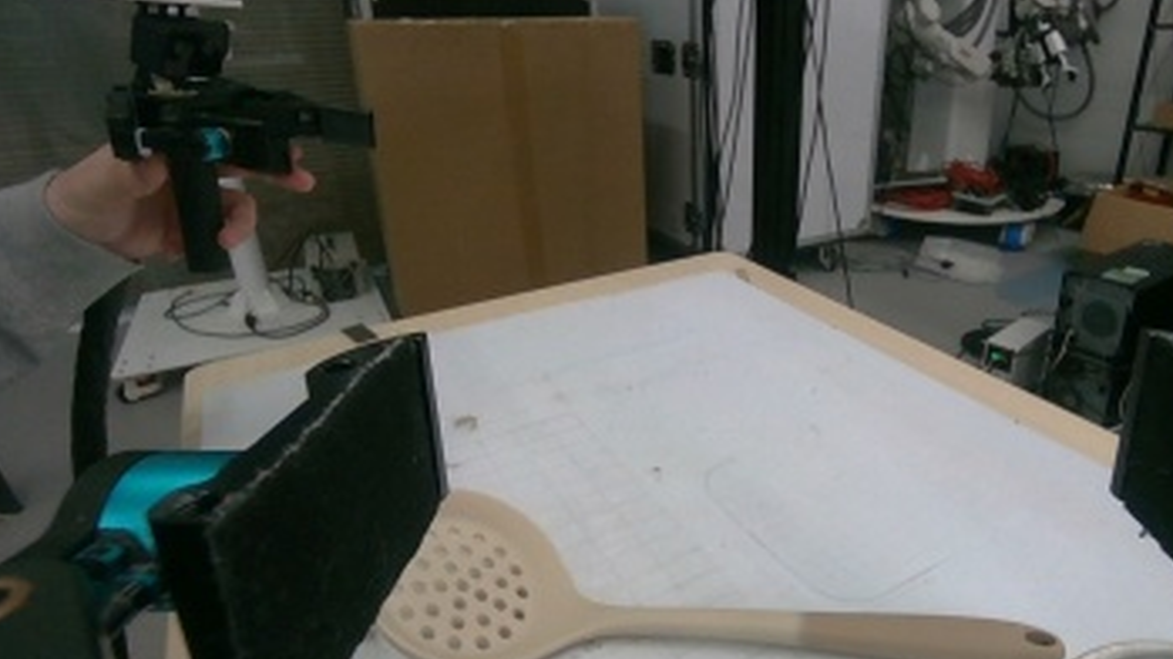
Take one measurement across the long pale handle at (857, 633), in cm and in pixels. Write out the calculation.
True size ≈ 21.7 cm
Edge pixels: (602, 610), (1064, 652)
Size in pixels = √((1064 - 602)² + (652 - 610)²) = 464 px
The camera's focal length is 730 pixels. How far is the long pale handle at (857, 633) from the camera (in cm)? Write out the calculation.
Depth = focal length · true size / size in pixels = 730 · 21.7 / 464 = 34.1 cm
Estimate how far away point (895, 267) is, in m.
2.78
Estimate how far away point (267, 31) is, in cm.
210.1
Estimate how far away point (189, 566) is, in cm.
5.4
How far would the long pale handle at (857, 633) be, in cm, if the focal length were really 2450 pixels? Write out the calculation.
Depth = focal length · true size / size in pixels = 2450 · 21.7 / 464 = 114.6 cm
